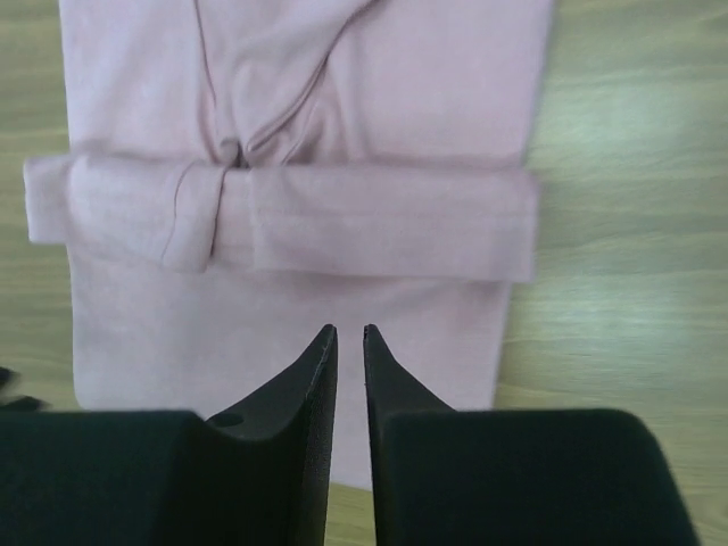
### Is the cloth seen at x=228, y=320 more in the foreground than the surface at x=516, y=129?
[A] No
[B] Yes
[A]

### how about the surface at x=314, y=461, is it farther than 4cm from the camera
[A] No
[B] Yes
[B]

